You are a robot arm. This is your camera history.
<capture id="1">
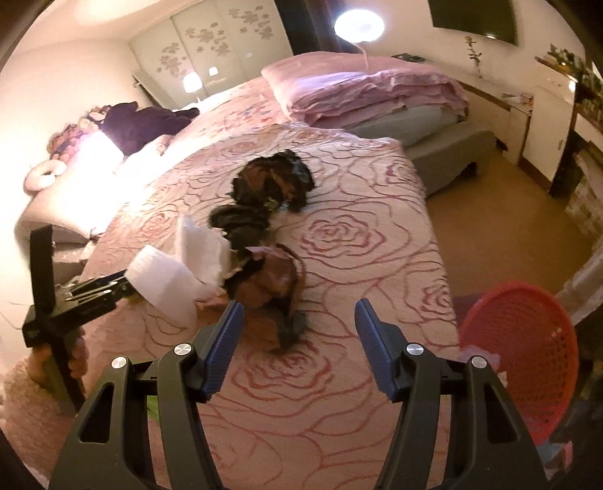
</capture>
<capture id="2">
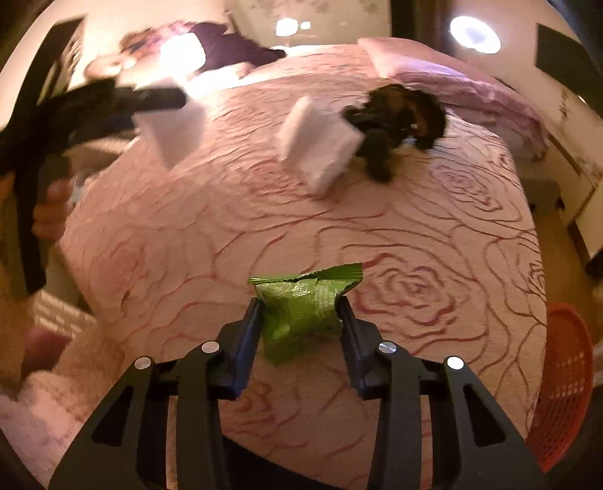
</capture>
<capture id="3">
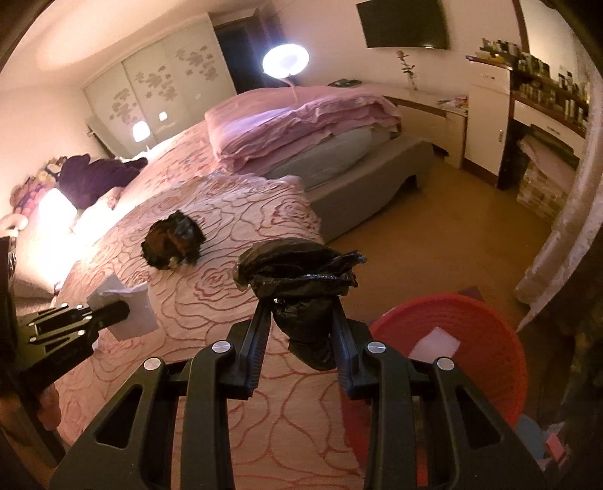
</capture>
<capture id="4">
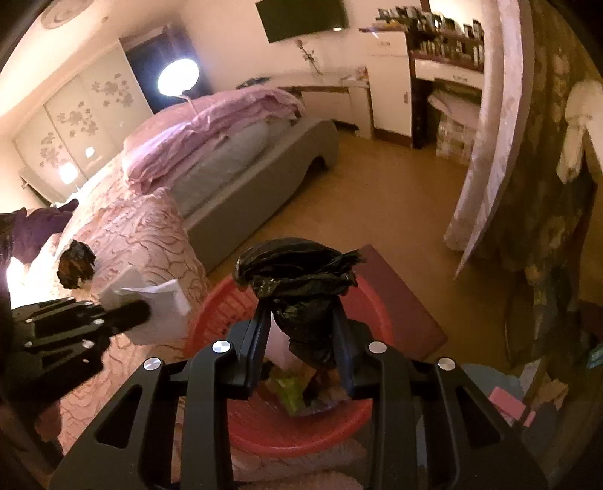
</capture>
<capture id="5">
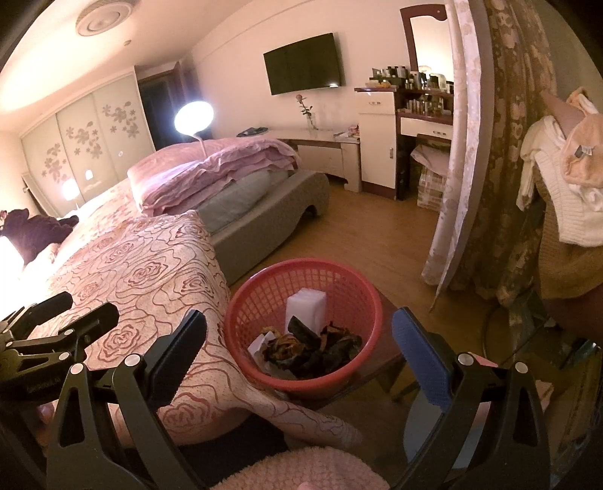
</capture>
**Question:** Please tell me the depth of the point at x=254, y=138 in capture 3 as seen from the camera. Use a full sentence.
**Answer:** The point at x=254, y=138 in capture 3 sits 793 mm from the camera.

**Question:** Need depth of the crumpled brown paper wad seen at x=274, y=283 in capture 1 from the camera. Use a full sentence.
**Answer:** Relative to the camera, the crumpled brown paper wad seen at x=274, y=283 in capture 1 sits at a depth of 155 mm.

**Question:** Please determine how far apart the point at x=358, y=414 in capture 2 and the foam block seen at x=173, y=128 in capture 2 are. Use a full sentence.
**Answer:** The estimated distance from the foam block seen at x=173, y=128 in capture 2 to the point at x=358, y=414 in capture 2 is 222 mm.

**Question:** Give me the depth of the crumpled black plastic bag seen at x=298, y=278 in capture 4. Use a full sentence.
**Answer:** Relative to the camera, the crumpled black plastic bag seen at x=298, y=278 in capture 4 sits at a depth of 103 mm.

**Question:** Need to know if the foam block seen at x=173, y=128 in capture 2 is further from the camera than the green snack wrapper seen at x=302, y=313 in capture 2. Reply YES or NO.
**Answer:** YES

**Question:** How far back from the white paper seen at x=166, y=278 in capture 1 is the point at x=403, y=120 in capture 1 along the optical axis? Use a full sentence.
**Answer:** Along the depth axis, the point at x=403, y=120 in capture 1 lies beyond the white paper seen at x=166, y=278 in capture 1 by 583 mm.

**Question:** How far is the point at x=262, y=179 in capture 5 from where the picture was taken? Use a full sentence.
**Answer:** The point at x=262, y=179 in capture 5 appears at a camera distance of 1173 mm.

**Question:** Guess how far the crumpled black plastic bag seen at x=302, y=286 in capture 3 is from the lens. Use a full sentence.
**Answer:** The distance between the lens and the crumpled black plastic bag seen at x=302, y=286 in capture 3 is 102 mm.

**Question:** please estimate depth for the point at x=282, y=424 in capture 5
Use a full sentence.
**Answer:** The distance between the lens and the point at x=282, y=424 in capture 5 is 193 mm.

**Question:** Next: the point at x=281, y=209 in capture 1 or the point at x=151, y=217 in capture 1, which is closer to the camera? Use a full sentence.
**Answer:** The nearer to the camera, of the point at x=281, y=209 in capture 1 and the point at x=151, y=217 in capture 1, is the point at x=281, y=209 in capture 1.

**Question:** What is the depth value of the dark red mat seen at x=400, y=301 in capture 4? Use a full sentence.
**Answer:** The distance from the camera to the dark red mat seen at x=400, y=301 in capture 4 is 368 mm.

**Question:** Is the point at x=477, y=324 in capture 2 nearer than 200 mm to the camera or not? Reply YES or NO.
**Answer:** YES

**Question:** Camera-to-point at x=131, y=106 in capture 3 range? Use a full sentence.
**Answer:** Measured from the camera, the point at x=131, y=106 in capture 3 is 2355 mm away.

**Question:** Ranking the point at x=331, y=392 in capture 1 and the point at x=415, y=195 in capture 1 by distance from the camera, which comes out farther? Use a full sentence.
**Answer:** Of the point at x=331, y=392 in capture 1 and the point at x=415, y=195 in capture 1, the one farther from the camera is the point at x=415, y=195 in capture 1.

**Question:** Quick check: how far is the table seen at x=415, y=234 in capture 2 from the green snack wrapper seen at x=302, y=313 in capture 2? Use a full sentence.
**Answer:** From the table seen at x=415, y=234 in capture 2 to the green snack wrapper seen at x=302, y=313 in capture 2 it is 107 mm.

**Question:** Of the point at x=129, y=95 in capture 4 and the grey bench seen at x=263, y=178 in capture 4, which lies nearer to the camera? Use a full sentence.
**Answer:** Looking at the point at x=129, y=95 in capture 4 and the grey bench seen at x=263, y=178 in capture 4, the camera sits closer to the grey bench seen at x=263, y=178 in capture 4.

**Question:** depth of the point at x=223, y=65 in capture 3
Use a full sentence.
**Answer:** Relative to the camera, the point at x=223, y=65 in capture 3 sits at a depth of 2651 mm.

